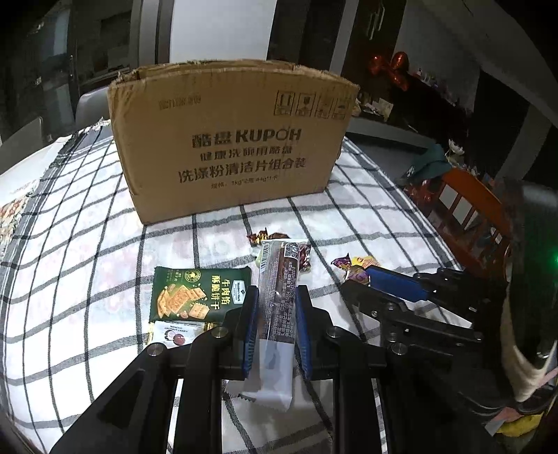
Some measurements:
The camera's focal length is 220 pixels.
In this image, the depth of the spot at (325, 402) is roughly 0.126 m.
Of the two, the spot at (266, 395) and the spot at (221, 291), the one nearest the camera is the spot at (266, 395).
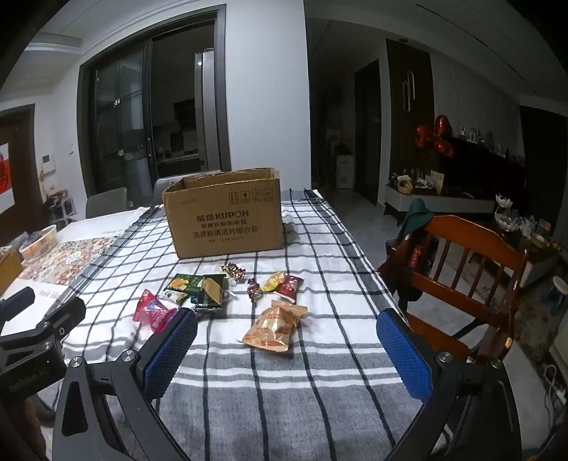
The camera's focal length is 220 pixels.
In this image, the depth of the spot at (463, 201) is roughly 2.123 m.
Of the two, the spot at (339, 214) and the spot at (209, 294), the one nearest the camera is the spot at (209, 294).
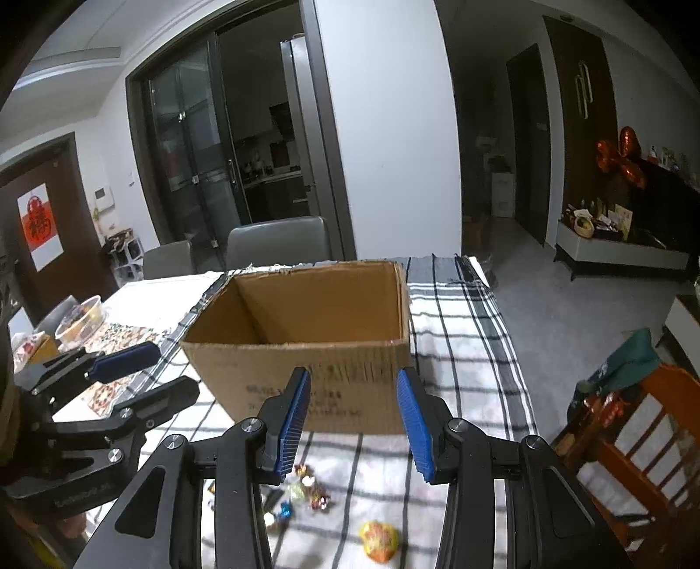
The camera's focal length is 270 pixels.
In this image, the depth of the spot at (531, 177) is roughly 2.243 m.
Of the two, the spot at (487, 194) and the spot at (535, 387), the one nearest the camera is the spot at (535, 387).
